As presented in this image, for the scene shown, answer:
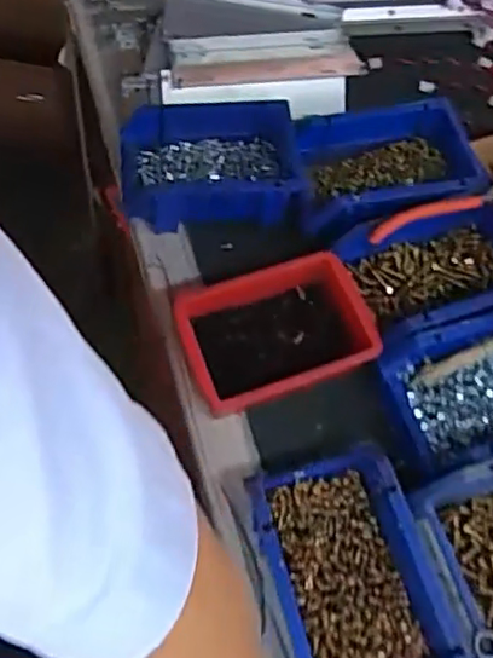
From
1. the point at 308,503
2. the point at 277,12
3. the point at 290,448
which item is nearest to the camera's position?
the point at 308,503

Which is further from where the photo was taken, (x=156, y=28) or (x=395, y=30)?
(x=395, y=30)

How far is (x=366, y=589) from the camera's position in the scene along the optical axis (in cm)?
54.8

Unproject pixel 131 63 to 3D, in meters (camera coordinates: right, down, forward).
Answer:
(-0.123, -0.285, 0.724)

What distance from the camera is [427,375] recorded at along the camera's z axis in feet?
1.967

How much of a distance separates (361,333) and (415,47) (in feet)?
1.225

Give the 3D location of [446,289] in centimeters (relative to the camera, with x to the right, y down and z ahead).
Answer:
(17.2, -3.9, 64.1)

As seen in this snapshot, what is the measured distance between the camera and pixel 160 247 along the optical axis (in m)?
0.656

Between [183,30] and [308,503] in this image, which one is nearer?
[308,503]

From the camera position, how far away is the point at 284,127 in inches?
26.12

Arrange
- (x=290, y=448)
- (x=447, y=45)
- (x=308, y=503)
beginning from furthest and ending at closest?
(x=447, y=45) > (x=290, y=448) > (x=308, y=503)

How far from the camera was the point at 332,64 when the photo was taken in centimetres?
66.0

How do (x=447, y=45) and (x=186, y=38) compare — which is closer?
(x=186, y=38)

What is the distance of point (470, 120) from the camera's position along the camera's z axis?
753mm

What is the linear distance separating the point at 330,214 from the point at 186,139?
159 mm

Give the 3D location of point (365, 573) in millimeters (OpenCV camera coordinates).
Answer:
(81, 165, 553)

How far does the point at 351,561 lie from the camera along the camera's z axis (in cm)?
55.4

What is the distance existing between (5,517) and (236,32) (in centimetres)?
57.7

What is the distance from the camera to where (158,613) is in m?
0.241

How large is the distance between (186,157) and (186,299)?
159 millimetres

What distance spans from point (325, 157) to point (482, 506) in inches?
12.83

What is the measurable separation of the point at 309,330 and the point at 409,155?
0.207 m

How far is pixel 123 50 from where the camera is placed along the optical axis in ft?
2.385
